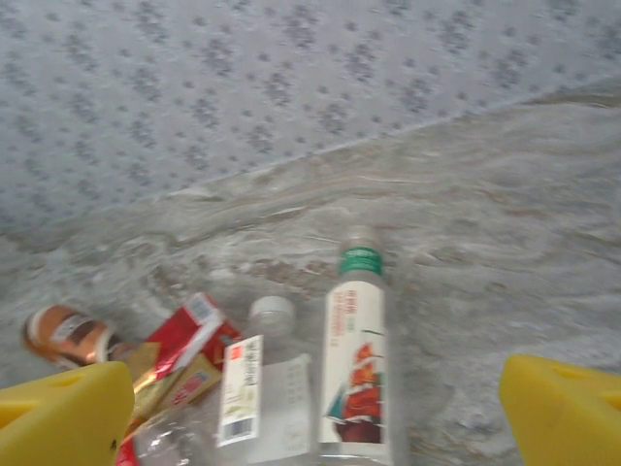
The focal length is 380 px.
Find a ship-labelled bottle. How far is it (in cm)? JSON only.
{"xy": [354, 426], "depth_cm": 22.3}
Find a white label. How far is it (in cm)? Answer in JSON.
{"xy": [238, 426], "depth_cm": 26.4}
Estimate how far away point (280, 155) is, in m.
0.59
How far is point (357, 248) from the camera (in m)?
0.34
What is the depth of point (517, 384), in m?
0.09
